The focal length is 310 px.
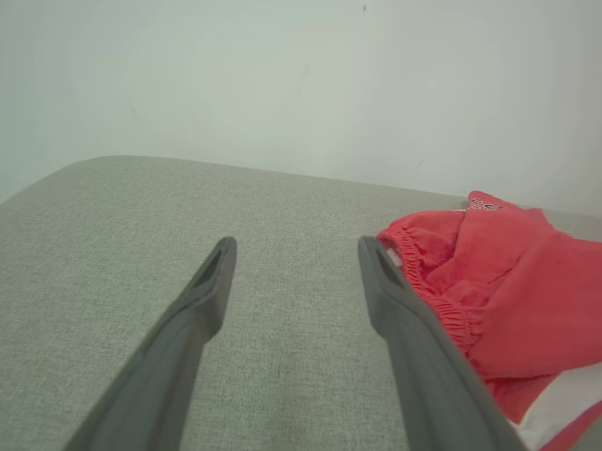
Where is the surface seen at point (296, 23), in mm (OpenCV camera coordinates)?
(-7, -351, 530)

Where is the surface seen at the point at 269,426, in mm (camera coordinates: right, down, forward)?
(-17, 114, 164)

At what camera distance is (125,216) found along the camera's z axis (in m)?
0.31

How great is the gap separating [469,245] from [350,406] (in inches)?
7.59

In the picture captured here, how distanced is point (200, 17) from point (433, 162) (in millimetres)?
524

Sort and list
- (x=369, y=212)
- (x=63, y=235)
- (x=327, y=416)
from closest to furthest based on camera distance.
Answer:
1. (x=327, y=416)
2. (x=63, y=235)
3. (x=369, y=212)

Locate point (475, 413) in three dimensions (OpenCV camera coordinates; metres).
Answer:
(0.032, 0.035, 0.053)

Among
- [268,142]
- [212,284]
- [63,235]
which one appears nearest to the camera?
[212,284]

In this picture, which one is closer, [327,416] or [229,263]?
[229,263]

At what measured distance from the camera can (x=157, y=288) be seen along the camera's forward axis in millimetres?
229

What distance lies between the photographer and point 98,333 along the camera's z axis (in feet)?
0.63

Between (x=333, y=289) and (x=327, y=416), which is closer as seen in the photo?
(x=327, y=416)

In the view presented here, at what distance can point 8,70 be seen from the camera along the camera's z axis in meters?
0.55

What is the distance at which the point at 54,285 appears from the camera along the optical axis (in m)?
0.22

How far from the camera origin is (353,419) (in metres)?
0.17

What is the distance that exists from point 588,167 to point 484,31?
39.7 centimetres

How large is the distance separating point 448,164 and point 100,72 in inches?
28.25

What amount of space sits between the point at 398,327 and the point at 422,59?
61.7 centimetres

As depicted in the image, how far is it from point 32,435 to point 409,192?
47.5 centimetres

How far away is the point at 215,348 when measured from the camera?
0.643 feet

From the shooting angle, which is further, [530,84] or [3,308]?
[530,84]

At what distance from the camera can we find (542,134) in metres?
0.62

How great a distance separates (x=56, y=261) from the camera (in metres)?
0.24
